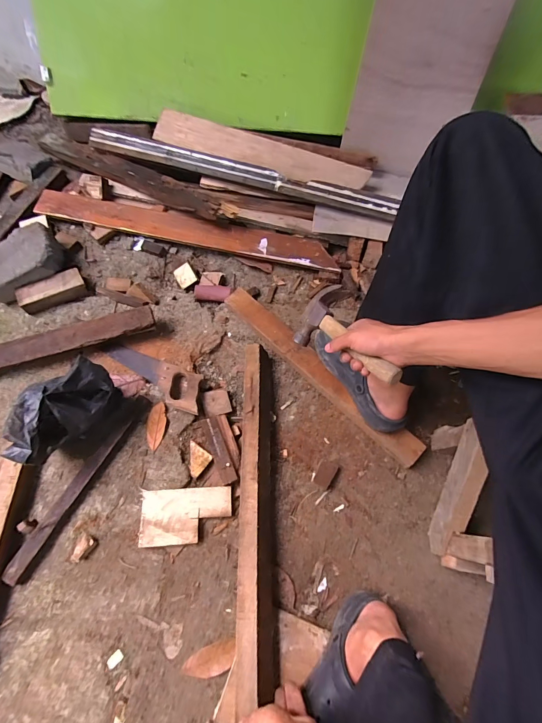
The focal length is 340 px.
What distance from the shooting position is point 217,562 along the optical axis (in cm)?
66.0

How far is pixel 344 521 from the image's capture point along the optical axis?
27.43 inches

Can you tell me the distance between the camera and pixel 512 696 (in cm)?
31.0

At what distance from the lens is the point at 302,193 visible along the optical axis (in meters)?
0.912

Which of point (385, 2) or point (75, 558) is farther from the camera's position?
point (385, 2)

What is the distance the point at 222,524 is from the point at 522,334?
0.606 metres

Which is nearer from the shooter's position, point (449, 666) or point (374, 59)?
point (449, 666)

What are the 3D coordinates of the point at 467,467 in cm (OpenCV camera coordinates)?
(33.8, 18.2, 58.3)

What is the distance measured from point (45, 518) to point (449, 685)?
80.1cm

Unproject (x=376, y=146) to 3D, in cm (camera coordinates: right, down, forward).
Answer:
(31.1, -63.3, 99.8)

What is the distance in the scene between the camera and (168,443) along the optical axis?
74.4 cm

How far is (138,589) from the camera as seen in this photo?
2.065ft

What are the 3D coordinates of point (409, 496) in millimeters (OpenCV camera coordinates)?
(293, 284, 715)

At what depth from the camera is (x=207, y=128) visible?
3.098ft

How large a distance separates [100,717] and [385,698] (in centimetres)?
47.0

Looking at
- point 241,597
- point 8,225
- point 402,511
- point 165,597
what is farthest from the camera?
point 8,225

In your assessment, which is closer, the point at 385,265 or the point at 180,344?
the point at 385,265

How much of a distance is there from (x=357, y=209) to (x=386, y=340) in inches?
23.54

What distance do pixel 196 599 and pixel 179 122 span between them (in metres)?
1.171

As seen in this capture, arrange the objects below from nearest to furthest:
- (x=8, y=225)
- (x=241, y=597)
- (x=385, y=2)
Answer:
(x=241, y=597)
(x=385, y=2)
(x=8, y=225)

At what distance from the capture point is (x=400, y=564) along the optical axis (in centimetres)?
67.4

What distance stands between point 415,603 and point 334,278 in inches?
29.16

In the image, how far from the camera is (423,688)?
0.437 m
